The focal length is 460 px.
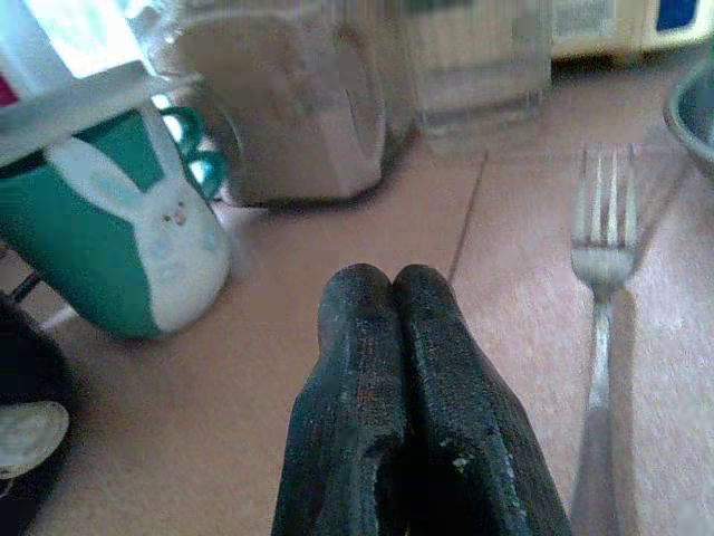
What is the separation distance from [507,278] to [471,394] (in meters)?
0.132

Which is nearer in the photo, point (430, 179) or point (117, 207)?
point (117, 207)

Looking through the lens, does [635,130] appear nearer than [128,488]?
No

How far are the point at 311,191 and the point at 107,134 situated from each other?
0.371 feet

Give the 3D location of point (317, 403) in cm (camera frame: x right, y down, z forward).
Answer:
(-0.6, 1.8, 6.0)

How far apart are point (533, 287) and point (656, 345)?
4.6 centimetres

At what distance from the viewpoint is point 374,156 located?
0.766 ft

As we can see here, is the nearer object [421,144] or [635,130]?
[635,130]

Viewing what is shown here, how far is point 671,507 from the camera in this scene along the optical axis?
11.1 centimetres

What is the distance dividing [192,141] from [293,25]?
86 millimetres

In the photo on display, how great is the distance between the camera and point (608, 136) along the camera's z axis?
239 millimetres

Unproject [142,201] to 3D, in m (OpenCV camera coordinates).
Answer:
(-0.082, -0.025, 0.168)

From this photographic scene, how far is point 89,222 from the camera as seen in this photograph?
0.162 metres

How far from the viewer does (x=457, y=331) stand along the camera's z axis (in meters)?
0.073

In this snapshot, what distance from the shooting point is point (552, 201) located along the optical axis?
0.697ft

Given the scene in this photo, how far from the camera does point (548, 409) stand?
0.452 ft

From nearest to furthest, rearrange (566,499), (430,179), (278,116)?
(566,499), (278,116), (430,179)

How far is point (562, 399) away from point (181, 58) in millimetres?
222

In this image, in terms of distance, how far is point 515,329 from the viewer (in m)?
0.163

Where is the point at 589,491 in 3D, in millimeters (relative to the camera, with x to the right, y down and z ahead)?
(60, 59, 117)

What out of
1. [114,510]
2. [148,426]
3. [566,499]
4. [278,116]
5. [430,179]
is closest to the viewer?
[566,499]

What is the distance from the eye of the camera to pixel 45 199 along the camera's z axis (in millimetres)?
153

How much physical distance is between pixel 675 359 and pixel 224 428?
155 mm
